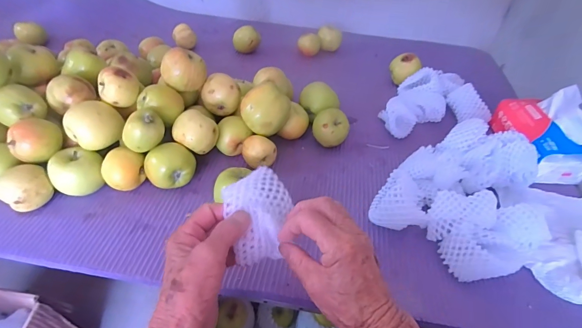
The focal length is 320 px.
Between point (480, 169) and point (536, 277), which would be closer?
point (536, 277)

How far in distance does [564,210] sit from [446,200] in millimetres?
219

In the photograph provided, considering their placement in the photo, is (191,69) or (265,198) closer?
(265,198)

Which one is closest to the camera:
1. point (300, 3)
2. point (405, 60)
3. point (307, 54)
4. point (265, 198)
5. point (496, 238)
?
point (265, 198)

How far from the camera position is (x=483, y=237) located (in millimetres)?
394

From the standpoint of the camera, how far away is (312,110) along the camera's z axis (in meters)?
0.572

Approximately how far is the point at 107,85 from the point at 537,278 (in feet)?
2.004

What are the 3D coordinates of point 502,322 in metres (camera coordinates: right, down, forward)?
(0.235, 0.176, 0.361)

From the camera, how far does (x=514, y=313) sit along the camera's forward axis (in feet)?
1.220

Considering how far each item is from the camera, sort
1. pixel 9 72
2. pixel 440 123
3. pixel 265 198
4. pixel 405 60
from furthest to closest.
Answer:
pixel 405 60 → pixel 440 123 → pixel 9 72 → pixel 265 198

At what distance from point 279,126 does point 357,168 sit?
0.144m

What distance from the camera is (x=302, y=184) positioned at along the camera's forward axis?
1.629 ft

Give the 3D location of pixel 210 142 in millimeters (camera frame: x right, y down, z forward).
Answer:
(-118, -32, 472)

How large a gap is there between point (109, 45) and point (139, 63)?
171 mm

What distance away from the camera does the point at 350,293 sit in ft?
0.831

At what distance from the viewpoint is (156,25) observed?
86.2 cm

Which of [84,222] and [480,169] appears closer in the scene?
[84,222]

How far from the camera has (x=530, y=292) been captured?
15.49 inches

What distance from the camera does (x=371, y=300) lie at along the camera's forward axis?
10.00 inches

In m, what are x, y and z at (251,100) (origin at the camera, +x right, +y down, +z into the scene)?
(-0.059, -0.096, 0.489)

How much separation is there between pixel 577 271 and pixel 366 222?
0.263m

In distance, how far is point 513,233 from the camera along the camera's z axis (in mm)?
415
